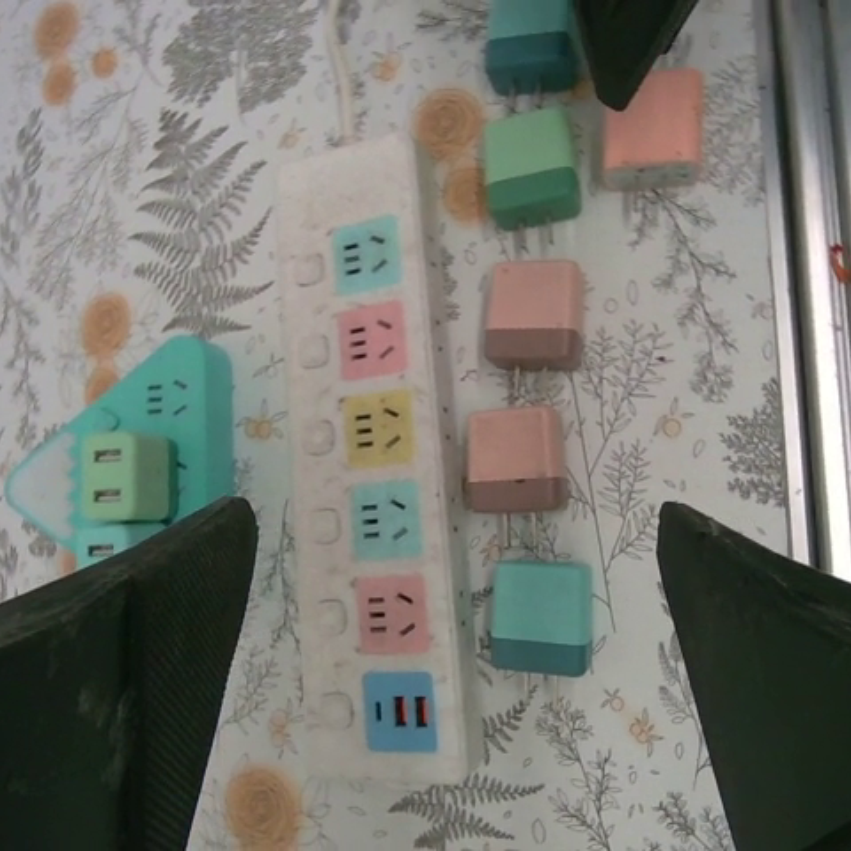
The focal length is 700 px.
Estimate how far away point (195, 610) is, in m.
0.115
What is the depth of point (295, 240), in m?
0.347
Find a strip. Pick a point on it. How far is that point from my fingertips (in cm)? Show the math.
Where the fingertips would meet: at (452, 514), depth ≈ 14.9 cm
Strip: at (366, 479), depth ≈ 32.1 cm
Forward = object depth - fingertip depth = 32.1 - 14.9 = 17.2 cm
Right of the fingertips ≈ -3.9 cm
Down from the fingertips ≈ 0.6 cm
Distance = √(forward² + right² + down²) = √(17.2² + (-3.9)² + 0.6²) = 17.6 cm
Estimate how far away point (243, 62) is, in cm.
40.8
